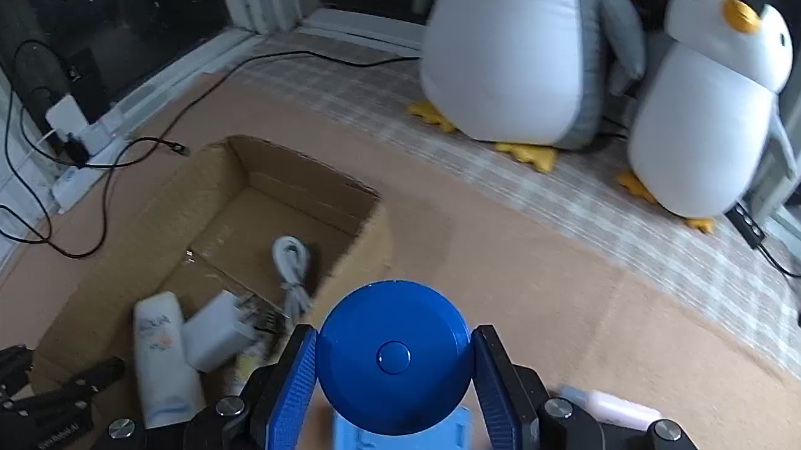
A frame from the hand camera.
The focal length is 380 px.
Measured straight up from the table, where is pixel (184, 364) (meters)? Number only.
0.026
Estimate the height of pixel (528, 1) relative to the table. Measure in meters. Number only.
0.141
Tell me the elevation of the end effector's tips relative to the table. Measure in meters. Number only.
0.110
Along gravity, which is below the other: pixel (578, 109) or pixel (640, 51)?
pixel (578, 109)
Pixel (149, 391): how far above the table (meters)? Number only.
0.037
